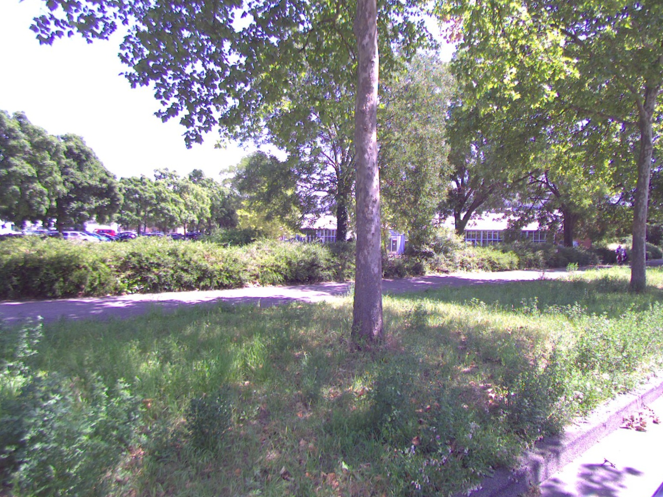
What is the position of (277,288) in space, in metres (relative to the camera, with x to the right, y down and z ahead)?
(-1.50, 1.09, 12.40)

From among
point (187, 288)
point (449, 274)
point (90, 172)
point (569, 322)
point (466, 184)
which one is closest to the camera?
point (569, 322)

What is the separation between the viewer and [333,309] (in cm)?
838

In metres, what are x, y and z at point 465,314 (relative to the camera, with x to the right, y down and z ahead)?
(2.45, 1.16, 7.97)

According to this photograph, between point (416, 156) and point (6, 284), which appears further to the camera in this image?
point (416, 156)

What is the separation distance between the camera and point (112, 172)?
3938 cm

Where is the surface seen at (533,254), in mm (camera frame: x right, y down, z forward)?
(11478, 316, 24656)

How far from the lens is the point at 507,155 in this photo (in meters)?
13.7

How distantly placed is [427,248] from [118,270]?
12812mm

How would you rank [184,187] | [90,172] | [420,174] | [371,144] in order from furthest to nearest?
1. [184,187]
2. [90,172]
3. [420,174]
4. [371,144]

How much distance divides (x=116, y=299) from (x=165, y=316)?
339 centimetres

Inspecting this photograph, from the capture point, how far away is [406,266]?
59.3ft

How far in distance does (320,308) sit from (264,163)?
437 inches

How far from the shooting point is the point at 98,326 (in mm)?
6259

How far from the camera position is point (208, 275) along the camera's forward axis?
39.4ft

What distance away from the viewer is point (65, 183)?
35541 millimetres

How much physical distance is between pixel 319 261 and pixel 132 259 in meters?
5.64

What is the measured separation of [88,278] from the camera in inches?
403

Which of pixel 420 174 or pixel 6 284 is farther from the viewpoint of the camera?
pixel 420 174

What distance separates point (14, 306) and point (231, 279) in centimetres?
491

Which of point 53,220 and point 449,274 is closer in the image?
point 449,274

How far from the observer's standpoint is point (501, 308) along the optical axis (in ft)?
27.6

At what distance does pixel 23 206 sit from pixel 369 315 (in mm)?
31167
